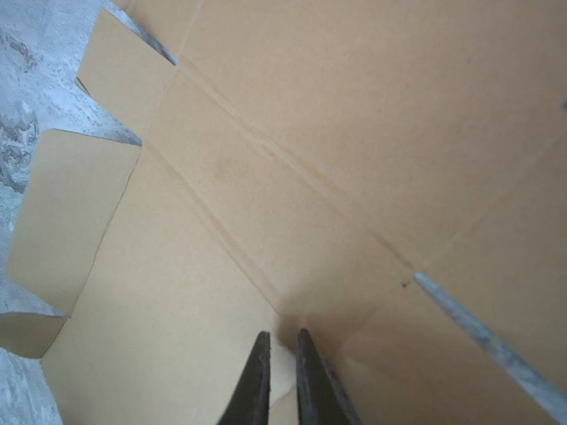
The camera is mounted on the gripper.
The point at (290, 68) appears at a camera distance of 0.096 meters.
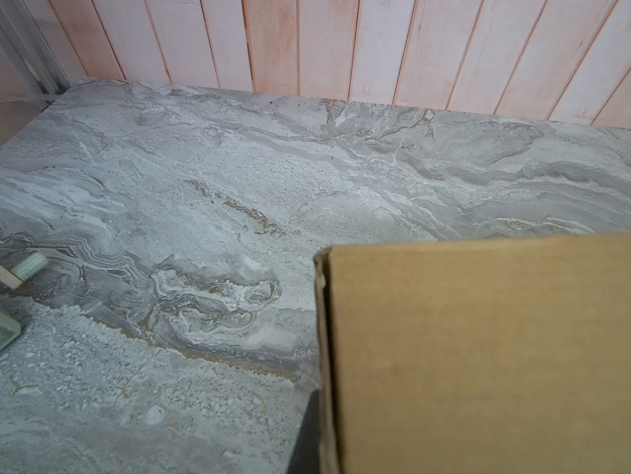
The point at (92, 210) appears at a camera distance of 0.289 meters.
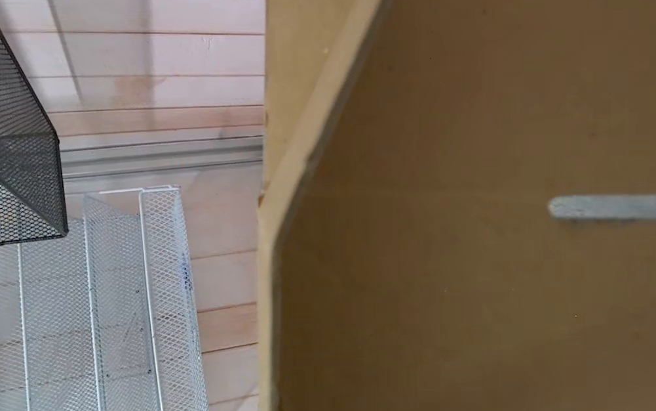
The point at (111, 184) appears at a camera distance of 0.573 meters.
